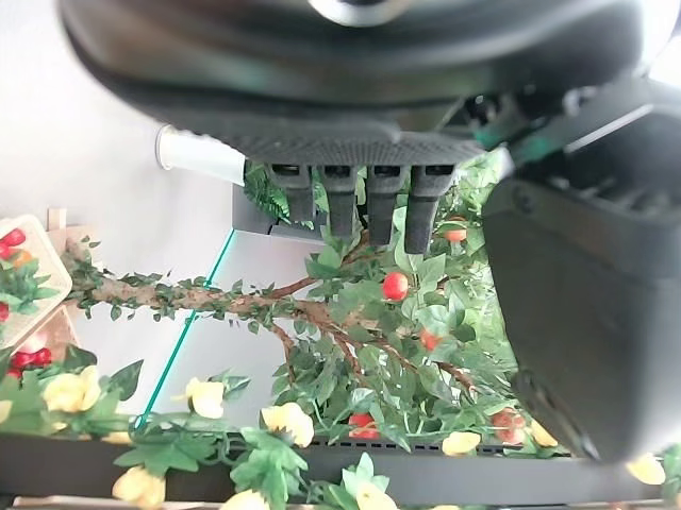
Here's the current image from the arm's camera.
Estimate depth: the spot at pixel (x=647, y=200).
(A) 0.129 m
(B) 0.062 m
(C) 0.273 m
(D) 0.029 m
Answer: B
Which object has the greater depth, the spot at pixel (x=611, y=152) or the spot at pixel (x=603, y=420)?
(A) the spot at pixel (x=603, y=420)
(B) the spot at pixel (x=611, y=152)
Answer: A
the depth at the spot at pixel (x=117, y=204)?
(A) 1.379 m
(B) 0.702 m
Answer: A
